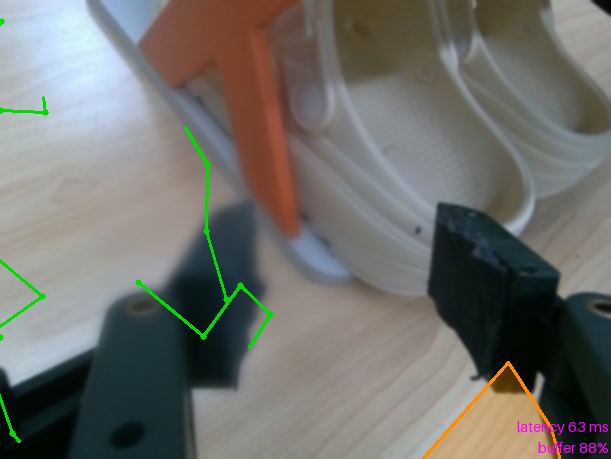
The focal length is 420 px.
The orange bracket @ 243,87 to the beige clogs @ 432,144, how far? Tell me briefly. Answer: It comes to 95mm.
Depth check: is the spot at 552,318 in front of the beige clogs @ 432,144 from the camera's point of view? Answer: Yes
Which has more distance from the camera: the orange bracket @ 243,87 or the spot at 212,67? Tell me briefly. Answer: the spot at 212,67
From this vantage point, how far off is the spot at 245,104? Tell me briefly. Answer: 173mm.
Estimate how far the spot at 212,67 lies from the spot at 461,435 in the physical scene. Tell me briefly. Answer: About 202mm.
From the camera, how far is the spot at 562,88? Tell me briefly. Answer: That's 253mm.
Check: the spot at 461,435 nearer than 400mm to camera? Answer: Yes
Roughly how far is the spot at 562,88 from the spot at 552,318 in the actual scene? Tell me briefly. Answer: Around 235mm, point to point.
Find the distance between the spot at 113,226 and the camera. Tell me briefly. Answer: Close to 189mm.
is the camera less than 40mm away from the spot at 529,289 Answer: No
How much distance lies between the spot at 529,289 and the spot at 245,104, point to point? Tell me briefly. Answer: Just about 134mm.
